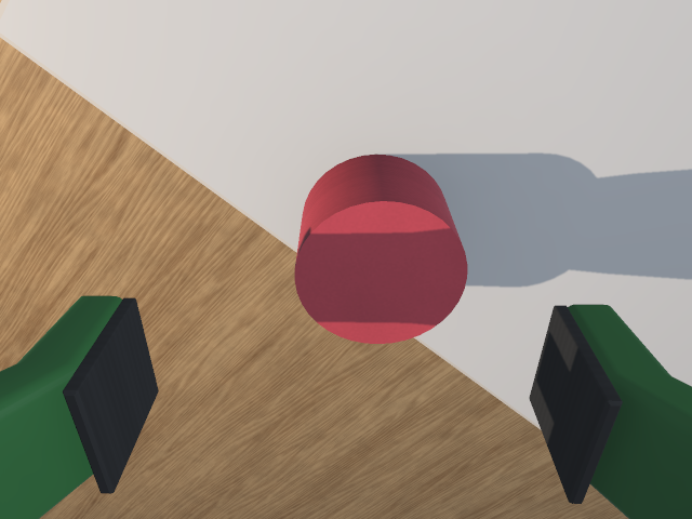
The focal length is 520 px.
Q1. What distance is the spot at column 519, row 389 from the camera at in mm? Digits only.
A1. 177

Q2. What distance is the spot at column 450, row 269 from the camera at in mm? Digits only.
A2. 118

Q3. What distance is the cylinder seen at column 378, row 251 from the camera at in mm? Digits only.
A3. 116

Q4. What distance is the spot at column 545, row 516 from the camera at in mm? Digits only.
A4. 1410

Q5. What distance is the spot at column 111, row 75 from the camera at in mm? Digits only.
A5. 121

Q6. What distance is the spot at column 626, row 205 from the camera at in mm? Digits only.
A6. 140

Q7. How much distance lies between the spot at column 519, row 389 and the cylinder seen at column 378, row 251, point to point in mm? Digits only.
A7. 93

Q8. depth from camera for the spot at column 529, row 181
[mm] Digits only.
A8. 136

